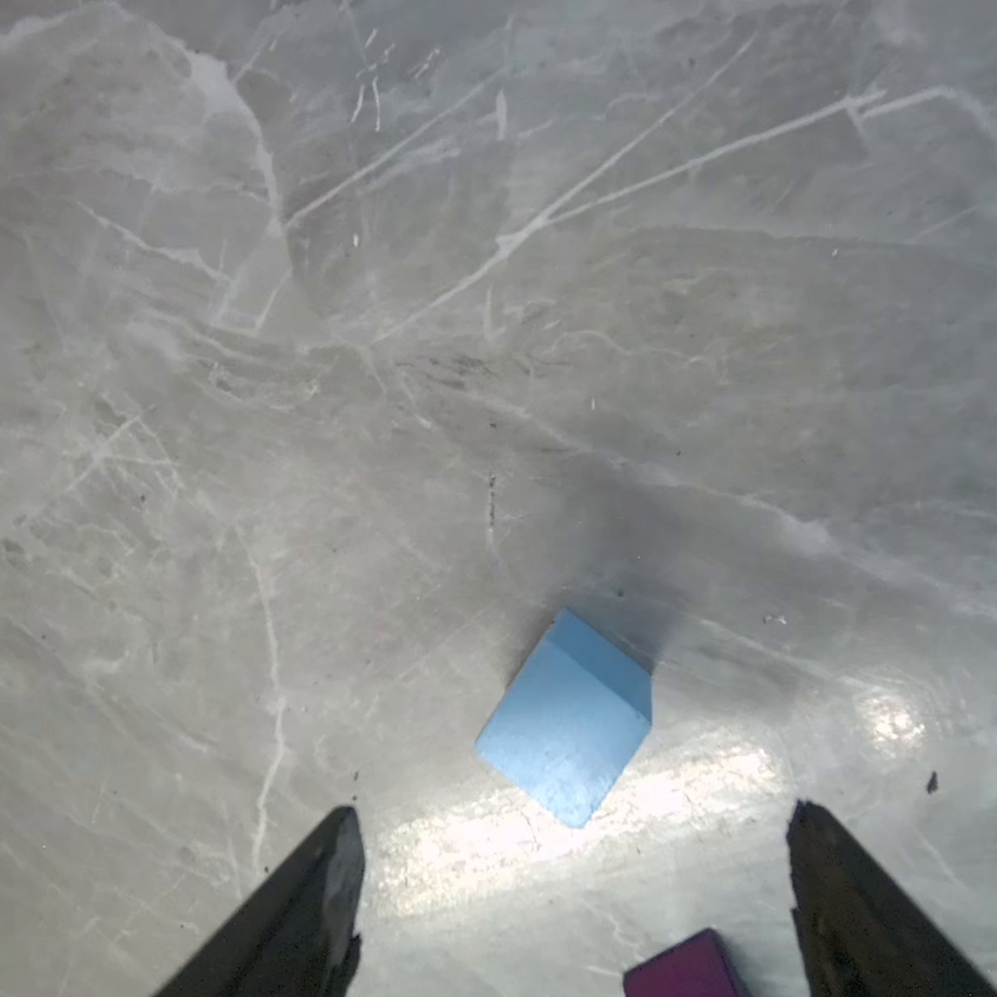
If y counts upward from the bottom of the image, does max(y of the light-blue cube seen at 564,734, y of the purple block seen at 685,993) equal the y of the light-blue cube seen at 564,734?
yes
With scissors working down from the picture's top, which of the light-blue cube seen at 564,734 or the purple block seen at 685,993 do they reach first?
the light-blue cube
